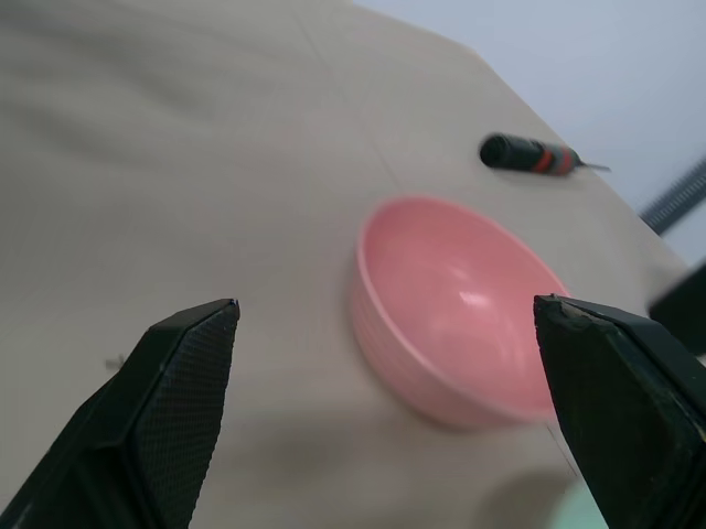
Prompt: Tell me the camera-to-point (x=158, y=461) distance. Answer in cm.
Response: 6.3 cm

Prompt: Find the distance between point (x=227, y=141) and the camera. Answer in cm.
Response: 30.6 cm

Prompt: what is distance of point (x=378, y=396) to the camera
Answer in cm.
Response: 21.9 cm

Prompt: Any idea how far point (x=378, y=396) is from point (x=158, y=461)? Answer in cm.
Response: 16.7 cm

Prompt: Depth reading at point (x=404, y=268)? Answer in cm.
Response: 27.5 cm

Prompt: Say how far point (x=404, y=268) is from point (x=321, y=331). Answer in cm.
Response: 7.4 cm

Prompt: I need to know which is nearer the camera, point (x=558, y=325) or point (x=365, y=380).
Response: point (x=558, y=325)

